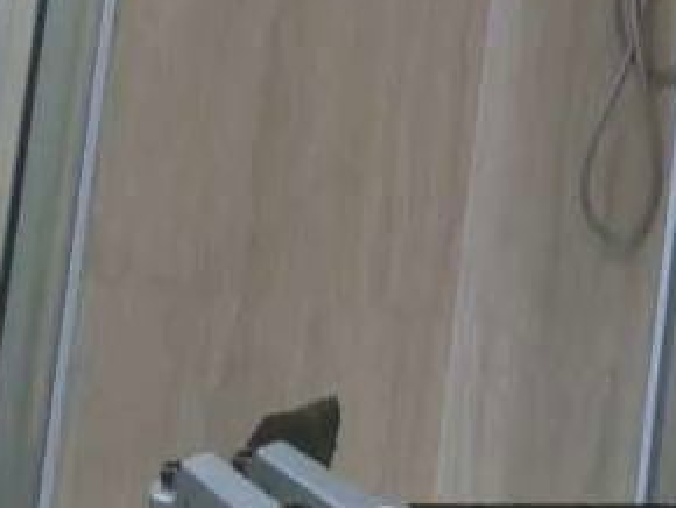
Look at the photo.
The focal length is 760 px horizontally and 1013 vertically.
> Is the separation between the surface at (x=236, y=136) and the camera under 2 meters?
yep
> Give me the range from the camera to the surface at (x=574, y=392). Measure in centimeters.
roughly 121.7 centimeters
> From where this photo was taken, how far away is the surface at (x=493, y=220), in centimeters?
roughly 142.5 centimeters
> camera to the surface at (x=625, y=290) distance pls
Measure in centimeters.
roughly 115.0 centimeters
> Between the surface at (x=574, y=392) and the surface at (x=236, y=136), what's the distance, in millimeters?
roughly 632 millimeters
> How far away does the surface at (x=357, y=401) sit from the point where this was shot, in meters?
roughly 1.418 meters
